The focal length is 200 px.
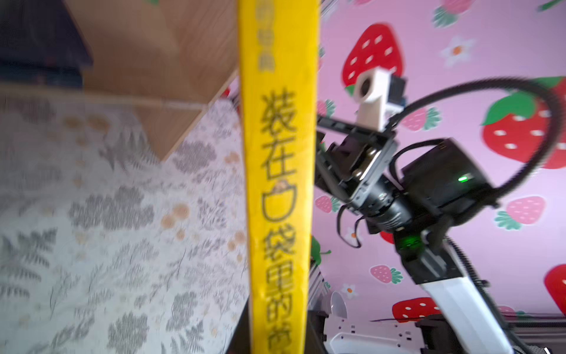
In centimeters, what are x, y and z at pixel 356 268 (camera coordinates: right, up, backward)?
(30.0, -29.4, -73.6)

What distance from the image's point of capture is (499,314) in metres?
0.270

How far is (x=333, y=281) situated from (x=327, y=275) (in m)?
0.029

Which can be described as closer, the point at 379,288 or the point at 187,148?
the point at 187,148

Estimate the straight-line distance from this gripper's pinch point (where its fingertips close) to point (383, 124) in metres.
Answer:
0.195

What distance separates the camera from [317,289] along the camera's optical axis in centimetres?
75.0

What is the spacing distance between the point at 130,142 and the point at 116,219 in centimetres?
16.3

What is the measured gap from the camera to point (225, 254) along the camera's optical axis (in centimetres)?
50.6

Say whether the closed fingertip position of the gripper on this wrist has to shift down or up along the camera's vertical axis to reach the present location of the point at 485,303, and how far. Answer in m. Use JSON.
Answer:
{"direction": "down", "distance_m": 0.094}

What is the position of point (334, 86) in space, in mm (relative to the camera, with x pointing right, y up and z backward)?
(189, 294, -637)

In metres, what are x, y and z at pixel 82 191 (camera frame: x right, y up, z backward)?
(-0.336, -0.012, -0.344)

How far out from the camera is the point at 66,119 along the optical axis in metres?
0.364

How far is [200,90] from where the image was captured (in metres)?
0.354

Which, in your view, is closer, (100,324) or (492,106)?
(100,324)

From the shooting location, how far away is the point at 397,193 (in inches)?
9.30

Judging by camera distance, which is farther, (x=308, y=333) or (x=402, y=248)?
(x=402, y=248)

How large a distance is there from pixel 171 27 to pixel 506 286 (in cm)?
96.8

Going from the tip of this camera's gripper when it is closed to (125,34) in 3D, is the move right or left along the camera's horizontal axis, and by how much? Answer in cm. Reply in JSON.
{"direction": "left", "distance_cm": 20.7}

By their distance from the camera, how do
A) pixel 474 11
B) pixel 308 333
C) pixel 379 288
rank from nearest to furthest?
pixel 308 333 < pixel 474 11 < pixel 379 288

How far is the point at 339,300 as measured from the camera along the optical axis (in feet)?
2.425

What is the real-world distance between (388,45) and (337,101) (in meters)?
0.184

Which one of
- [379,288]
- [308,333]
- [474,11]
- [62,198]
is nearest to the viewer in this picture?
[308,333]

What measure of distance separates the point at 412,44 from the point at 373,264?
63.6cm

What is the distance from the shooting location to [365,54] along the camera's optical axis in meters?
0.577

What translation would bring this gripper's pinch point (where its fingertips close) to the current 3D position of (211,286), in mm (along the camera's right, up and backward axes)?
(-146, -169, -357)

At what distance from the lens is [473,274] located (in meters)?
0.252

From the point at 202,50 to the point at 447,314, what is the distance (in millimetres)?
521
